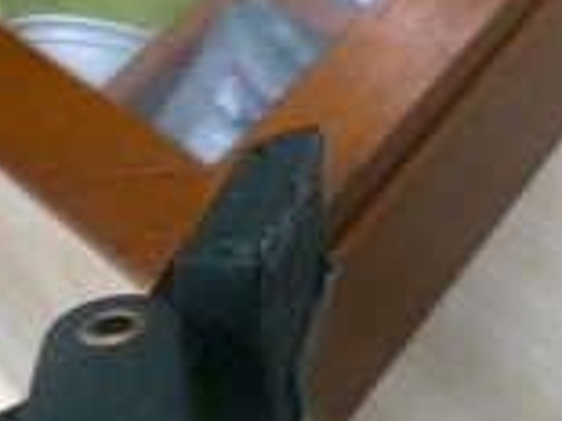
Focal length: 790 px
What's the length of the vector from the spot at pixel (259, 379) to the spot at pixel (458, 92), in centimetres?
8.4 centimetres.

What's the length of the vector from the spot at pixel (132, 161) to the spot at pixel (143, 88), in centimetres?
2.7 centimetres.

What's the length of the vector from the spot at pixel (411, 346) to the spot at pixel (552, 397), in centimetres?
3.3 centimetres.

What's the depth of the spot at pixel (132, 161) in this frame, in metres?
0.146 metres.

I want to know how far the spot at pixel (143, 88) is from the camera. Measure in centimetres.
16.8 centimetres.

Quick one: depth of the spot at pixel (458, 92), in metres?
0.143 metres.

